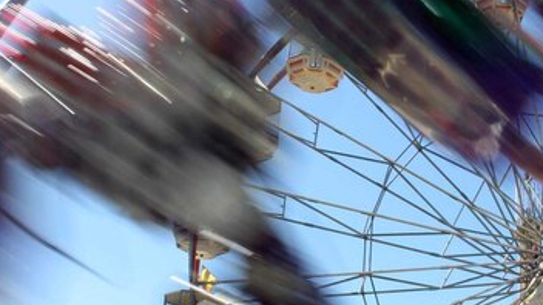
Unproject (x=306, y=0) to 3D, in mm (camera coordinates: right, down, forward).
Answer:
(136, -592, 4076)

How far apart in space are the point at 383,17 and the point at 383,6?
42mm

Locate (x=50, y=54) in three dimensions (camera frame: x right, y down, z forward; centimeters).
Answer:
(-78, -34, 371)

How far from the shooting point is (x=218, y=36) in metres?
3.96

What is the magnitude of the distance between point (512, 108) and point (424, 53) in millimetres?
470

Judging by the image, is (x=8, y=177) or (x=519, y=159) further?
(x=519, y=159)

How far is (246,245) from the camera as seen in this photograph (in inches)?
135

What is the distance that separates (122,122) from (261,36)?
78 centimetres

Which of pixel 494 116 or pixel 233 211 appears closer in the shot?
pixel 233 211

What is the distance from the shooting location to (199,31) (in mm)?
3920

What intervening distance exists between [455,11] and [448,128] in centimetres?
52

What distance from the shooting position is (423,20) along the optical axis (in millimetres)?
4186

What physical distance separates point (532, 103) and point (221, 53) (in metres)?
1.39

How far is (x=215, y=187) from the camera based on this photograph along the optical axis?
353 centimetres

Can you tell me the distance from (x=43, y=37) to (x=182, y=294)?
17.0 feet

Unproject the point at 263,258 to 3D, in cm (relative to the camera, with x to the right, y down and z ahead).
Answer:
(-3, 34, 342)

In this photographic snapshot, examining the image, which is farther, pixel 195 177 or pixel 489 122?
pixel 489 122

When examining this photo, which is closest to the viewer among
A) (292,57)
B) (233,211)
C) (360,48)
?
(233,211)

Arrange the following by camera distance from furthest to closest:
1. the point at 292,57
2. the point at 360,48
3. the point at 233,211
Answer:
the point at 292,57 > the point at 360,48 > the point at 233,211

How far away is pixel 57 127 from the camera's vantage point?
3529 millimetres

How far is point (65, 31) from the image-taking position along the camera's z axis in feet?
12.4

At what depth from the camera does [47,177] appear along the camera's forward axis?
3.53 metres

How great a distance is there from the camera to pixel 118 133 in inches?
140
